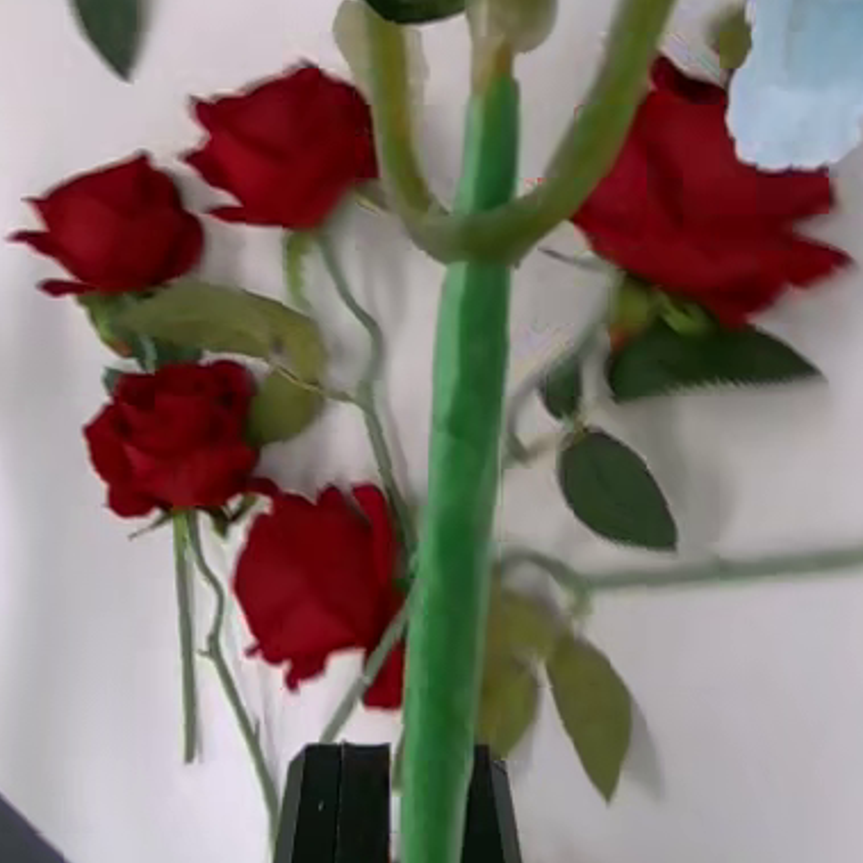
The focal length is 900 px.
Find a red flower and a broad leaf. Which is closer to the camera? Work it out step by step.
Red flower: pixel (294, 149), depth: about 34.6 cm
Broad leaf: pixel (602, 483), depth: about 30.6 cm
Depths: 30.6 < 34.6
Answer: broad leaf
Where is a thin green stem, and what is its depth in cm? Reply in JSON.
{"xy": [192, 533], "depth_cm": 49.4}
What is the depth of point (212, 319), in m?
0.421
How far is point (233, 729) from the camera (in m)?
0.493
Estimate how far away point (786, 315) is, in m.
0.298
